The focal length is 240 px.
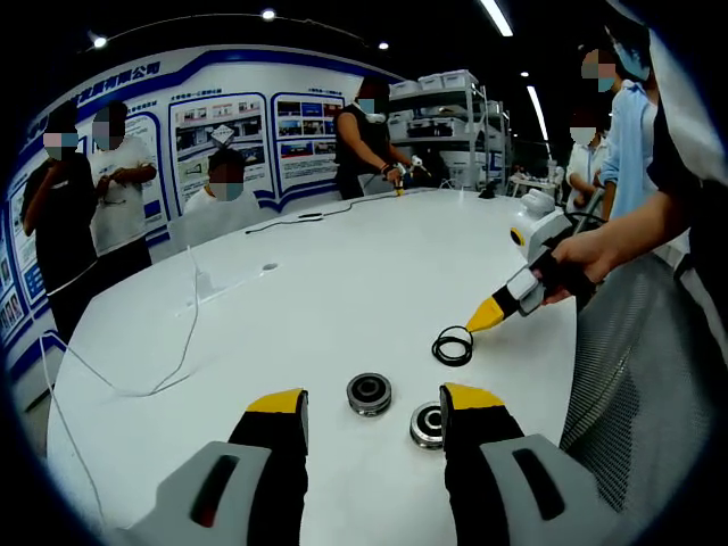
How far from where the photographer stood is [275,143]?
1.914m

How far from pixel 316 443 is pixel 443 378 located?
0.143 meters

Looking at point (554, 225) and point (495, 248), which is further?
point (495, 248)

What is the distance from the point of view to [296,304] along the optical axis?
38.5 cm

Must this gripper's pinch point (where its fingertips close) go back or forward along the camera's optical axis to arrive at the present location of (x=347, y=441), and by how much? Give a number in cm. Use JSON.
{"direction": "forward", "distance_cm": 6.0}

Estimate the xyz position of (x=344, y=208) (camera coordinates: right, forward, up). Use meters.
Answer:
(-0.131, 1.103, 0.336)

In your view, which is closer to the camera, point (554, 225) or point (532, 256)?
point (554, 225)

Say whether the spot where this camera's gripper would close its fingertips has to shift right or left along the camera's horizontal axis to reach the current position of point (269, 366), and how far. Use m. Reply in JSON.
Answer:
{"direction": "left", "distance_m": 0.128}

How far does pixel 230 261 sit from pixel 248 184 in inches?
65.77

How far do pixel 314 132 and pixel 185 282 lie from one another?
2295mm

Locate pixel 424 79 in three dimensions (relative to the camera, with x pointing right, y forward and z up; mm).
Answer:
(585, 1934, 2217)

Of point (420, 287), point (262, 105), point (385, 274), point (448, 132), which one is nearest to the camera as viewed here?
point (420, 287)

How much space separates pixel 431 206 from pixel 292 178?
1.704 m

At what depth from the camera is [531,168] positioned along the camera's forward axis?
4.483m

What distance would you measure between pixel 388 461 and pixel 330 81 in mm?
3099

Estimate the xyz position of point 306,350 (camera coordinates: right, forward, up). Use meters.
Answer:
(-0.081, 0.285, -0.089)

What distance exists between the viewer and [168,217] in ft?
4.596

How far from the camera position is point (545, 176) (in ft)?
14.320

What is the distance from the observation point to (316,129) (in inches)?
85.48

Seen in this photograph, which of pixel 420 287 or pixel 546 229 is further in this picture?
pixel 420 287

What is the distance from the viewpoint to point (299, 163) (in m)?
2.178

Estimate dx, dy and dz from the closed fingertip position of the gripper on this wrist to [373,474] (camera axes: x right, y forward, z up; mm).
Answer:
(-2, 30, -96)

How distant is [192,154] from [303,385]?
213.1 centimetres

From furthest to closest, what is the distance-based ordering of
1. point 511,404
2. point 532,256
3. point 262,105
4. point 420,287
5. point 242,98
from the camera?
point 262,105, point 242,98, point 420,287, point 532,256, point 511,404

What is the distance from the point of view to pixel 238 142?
1.640m

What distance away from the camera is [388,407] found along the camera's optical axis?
207 millimetres

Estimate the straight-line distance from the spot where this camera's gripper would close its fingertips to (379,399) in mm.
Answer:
95
